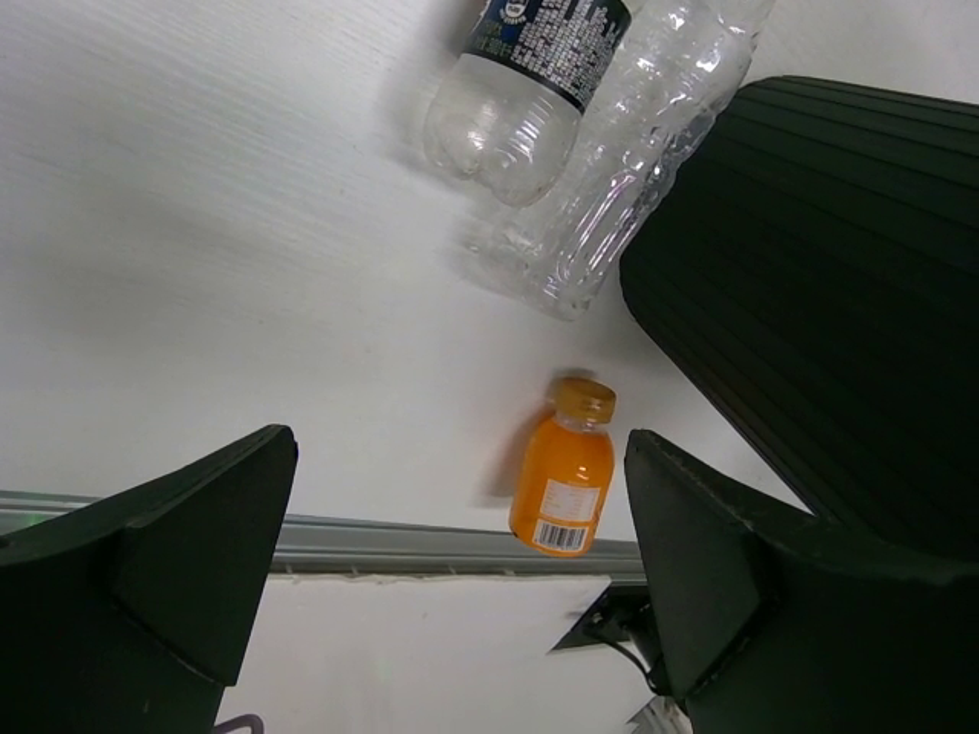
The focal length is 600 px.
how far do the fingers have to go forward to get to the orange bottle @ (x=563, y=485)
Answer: 4 inches
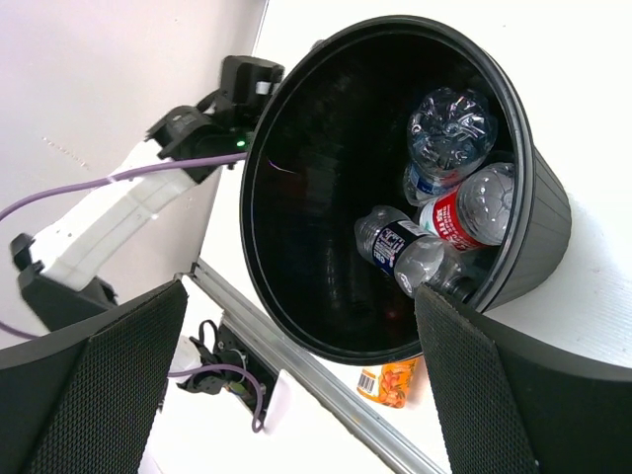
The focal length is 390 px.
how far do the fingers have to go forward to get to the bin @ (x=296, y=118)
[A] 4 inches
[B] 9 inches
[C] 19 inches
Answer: [B] 9 inches
